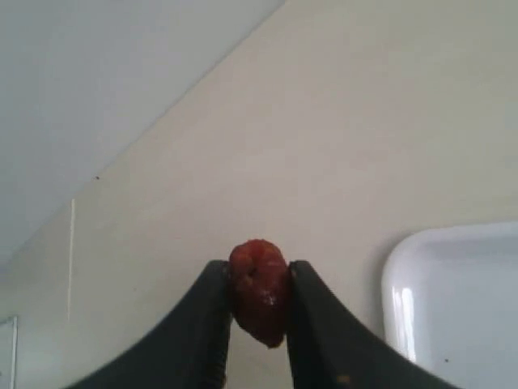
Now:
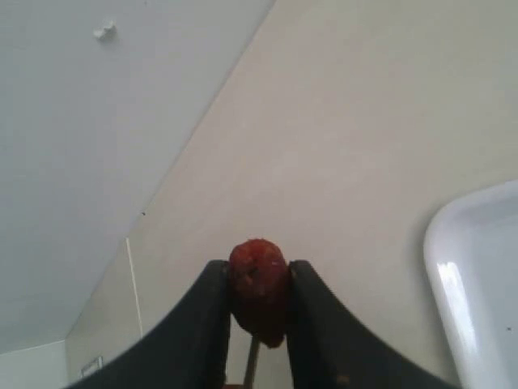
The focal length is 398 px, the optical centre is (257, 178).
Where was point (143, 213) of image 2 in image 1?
[97, 177]
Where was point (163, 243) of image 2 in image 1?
[112, 213]
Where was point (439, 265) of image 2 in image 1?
[395, 290]
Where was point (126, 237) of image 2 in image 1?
[72, 199]
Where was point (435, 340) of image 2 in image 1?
hidden
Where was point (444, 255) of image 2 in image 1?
[401, 282]
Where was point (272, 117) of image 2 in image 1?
[258, 113]
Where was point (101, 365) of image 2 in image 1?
[16, 324]
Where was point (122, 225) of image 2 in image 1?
[71, 186]
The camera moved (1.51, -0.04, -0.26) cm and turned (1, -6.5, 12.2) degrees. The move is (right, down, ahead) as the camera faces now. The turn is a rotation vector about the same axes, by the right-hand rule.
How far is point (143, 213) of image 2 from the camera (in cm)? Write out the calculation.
In image 1: (97, 177)
Lens distortion: small
With the camera's turn undone = (97, 177) rotated by (-1, 6.5, -12.2) degrees = (151, 212)
Shift in x = 151 − 143 = 8 px, too small to triangulate
Depth by eye ≈ 66.2 cm
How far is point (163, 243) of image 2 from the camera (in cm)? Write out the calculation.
In image 1: (112, 213)
Lens distortion: small
With the camera's turn undone = (112, 213) rotated by (-1, 6.5, -12.2) degrees = (172, 243)
Shift in x = 172 − 163 = 9 px, too small to triangulate
Depth by eye ≈ 58.8 cm
